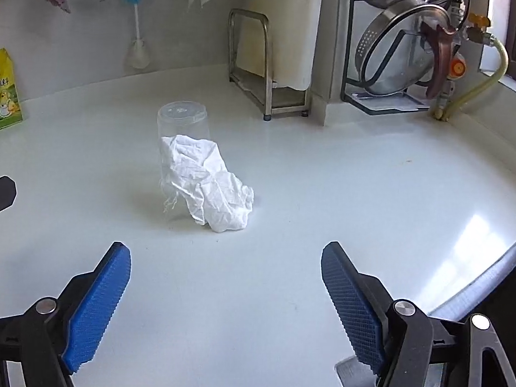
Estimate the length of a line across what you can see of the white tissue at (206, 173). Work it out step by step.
Actual size ≈ 7.9 cm
Edge pixels: (206, 140), (208, 224)
Apparent size = √((208 − 206)² + (224 − 140)²) = 84 px
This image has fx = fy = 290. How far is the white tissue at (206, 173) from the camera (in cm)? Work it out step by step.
Depth = focal length × actual size ÷ apparent size = 290 × 7.9 ÷ 84 = 27.3 cm
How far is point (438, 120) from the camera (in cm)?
48.7
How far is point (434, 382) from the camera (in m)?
0.140
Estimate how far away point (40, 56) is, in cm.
49.5
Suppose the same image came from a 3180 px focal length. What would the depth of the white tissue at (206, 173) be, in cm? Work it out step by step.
Depth = focal length × actual size ÷ apparent size = 3180 × 7.9 ÷ 84 = 299.1 cm
